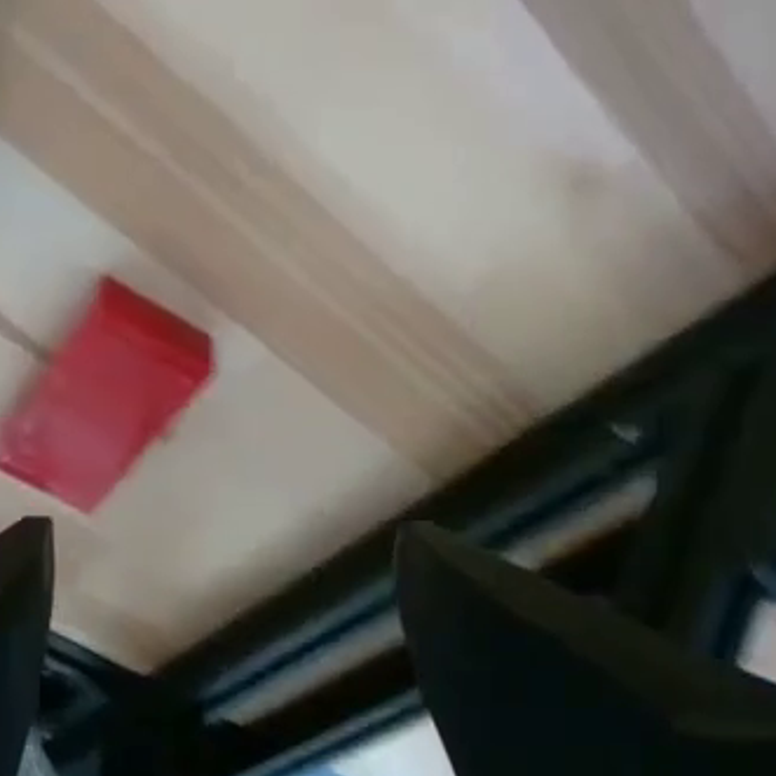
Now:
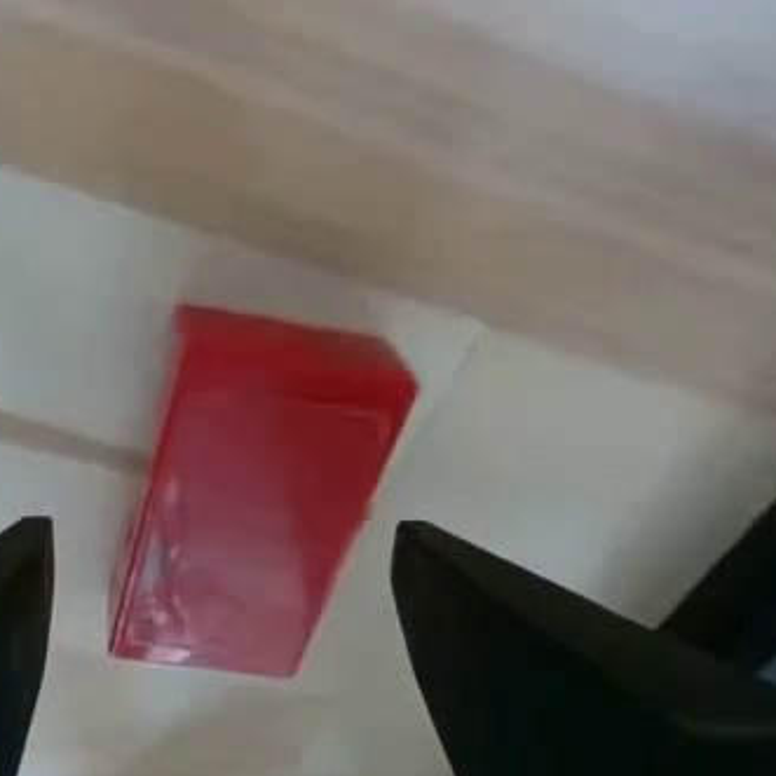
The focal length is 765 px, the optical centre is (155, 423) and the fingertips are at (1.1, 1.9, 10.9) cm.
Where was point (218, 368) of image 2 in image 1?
[110, 322]
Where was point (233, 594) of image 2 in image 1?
[75, 451]
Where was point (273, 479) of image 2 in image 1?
[119, 396]
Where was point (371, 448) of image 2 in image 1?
[175, 394]
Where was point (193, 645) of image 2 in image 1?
[40, 468]
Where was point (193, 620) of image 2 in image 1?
[46, 458]
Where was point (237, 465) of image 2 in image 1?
[100, 377]
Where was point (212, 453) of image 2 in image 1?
[91, 368]
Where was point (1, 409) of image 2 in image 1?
out of view
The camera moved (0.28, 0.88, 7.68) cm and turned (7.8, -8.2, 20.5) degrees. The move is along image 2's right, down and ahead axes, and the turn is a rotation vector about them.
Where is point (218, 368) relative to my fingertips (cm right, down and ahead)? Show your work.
Match in image 1: (110, 322)
Lens distortion: small
Without the rotation = (110, 322) rotated by (-7.8, 8.2, -20.5) degrees = (204, 427)
Shift in y = 427 − 368 = 59 px
Pixels from centre = 427 − 423 = 4 px
Depth = (focal length × move down − pixels from centre × move ahead) ÷ shift = (765 × 0.88 − 4 × 7.68) ÷ 59 = (673.2 − 30.72) ÷ 59 = 642.48 ÷ 59 = 10.9 cm
Right of the camera = (x − centre x) × depth ÷ focal length = (218 − 155) × 10.9 ÷ 765 = 0.9 cm
Down from the camera = (y − centre y) × depth ÷ focal length = (368 − 423) × 10.9 ÷ 765 = -0.8 cm
From the fingertips = (right, down, depth) − fingertips = (0.9, -0.8, 10.9) − (1.1, 1.9, 10.9) = (-0.2, -2.7, 0.0) cm
Between the fingers? no
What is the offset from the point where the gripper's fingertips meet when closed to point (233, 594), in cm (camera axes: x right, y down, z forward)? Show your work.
Match in image 1: (75, 451)
Lens distortion: small
Without the rotation = (75, 451) rotated by (-7.8, 8.2, -20.5) degrees = (216, 561)
Shift in y = 561 − 594 = -33 px
Pixels from centre = 561 − 423 = 138 px
Depth = (focal length × move down − pixels from centre × move ahead) ÷ shift = (765 × 0.88 − 138 × 7.68) ÷ (-33) = (673.2 − 1059.84) ÷ (-33) = -386.64 ÷ (-33) = 11.7 cm
Right of the camera = (x − centre x) × depth ÷ focal length = (233 − 155) × 11.7 ÷ 765 = 1.2 cm
Down from the camera = (y − centre y) × depth ÷ focal length = (594 − 423) × 11.7 ÷ 765 = 2.6 cm
From the fingertips = (right, down, depth) − fingertips = (1.2, 2.6, 11.7) − (1.1, 1.9, 10.9) = (0.1, 0.7, 0.8) cm
Between the fingers? yes
